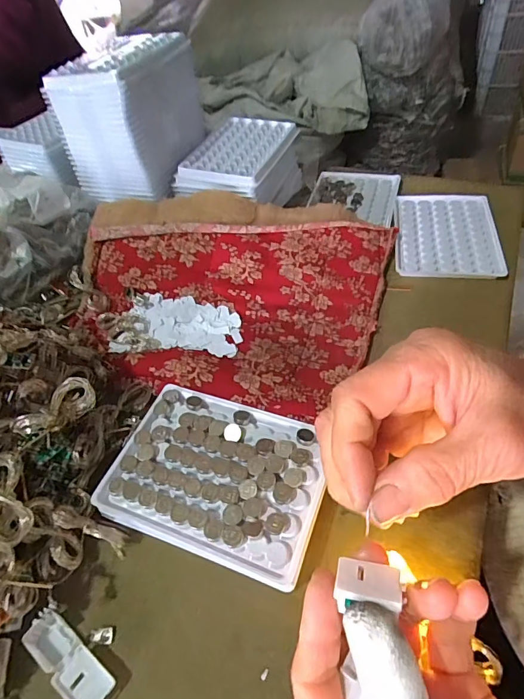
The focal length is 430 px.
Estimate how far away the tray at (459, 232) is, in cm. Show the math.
Opposite edges: (395, 247), (502, 247)
Actual size ~ 10.6 cm
Size in pixels = 502 - 395 = 107 px
Depth = focal length * actual size / size in pixels = 430 * 10.6 / 107 = 42.6 cm
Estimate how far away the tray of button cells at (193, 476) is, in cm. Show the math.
Opposite edges: (127, 441), (316, 520)
Actual size ~ 13.0 cm
Size in pixels = sqrt((316 - 127)**2 + (520 - 441)**2) = 205 px
Depth = focal length * actual size / size in pixels = 430 * 13.0 / 205 = 27.3 cm
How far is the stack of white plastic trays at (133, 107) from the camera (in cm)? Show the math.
Opposite edges: (124, 36), (124, 199)
Actual size ~ 16.6 cm
Size in pixels = 199 - 36 = 163 px
Depth = focal length * actual size / size in pixels = 430 * 16.6 / 163 = 43.8 cm
